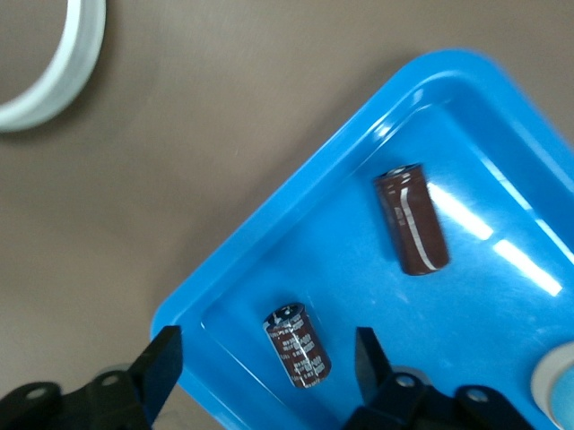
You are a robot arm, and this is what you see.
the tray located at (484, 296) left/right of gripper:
right
